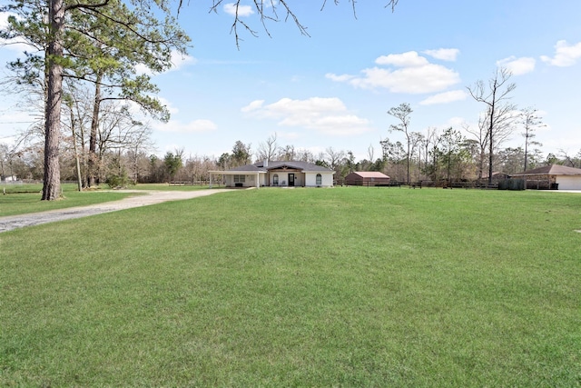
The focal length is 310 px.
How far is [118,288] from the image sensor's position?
4234 mm

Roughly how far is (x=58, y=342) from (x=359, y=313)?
3.01 m

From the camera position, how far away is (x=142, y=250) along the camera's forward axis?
20.4 feet

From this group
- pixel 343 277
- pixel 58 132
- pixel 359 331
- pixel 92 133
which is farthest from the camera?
pixel 92 133

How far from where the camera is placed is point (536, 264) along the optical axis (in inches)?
205

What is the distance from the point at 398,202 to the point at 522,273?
437 inches

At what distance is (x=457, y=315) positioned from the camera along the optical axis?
11.2ft

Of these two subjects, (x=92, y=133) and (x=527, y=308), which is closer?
(x=527, y=308)

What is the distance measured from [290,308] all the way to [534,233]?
7477 millimetres

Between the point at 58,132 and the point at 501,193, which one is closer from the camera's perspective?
the point at 58,132

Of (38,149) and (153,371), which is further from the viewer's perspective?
(38,149)

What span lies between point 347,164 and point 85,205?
56.8 m

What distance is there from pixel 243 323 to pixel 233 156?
6292 cm

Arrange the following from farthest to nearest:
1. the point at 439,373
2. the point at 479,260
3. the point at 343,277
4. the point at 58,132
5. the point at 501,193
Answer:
1. the point at 501,193
2. the point at 58,132
3. the point at 479,260
4. the point at 343,277
5. the point at 439,373

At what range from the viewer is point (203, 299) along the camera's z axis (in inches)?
152

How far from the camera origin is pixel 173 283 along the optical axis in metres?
4.43

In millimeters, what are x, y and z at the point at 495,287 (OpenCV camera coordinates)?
(2828, 1292, 4238)

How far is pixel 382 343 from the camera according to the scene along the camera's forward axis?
9.41ft

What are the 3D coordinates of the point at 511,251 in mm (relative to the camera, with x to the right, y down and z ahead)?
(4416, 1143, 6129)

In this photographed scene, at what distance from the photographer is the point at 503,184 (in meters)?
34.6

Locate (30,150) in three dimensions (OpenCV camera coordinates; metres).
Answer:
(-22.60, -3.79, 26.66)

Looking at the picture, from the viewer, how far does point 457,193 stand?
24.5 metres

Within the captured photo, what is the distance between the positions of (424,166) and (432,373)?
207 feet
